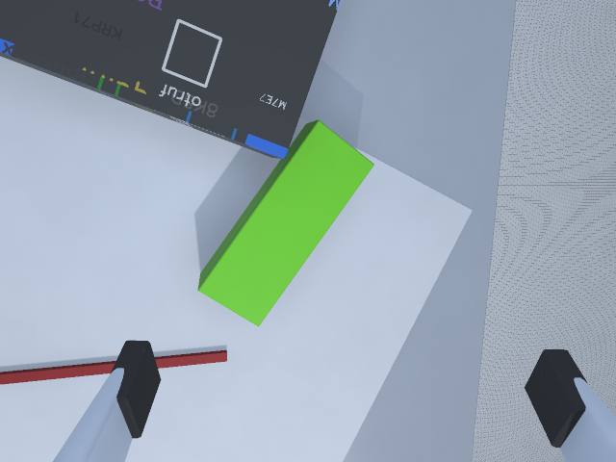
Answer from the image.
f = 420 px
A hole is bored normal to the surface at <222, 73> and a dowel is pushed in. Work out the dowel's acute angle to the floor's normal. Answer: 0°
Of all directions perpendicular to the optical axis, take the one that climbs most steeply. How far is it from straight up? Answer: 74°
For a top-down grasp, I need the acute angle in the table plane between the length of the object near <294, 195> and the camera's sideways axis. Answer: 54°
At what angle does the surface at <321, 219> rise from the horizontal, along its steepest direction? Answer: 0°
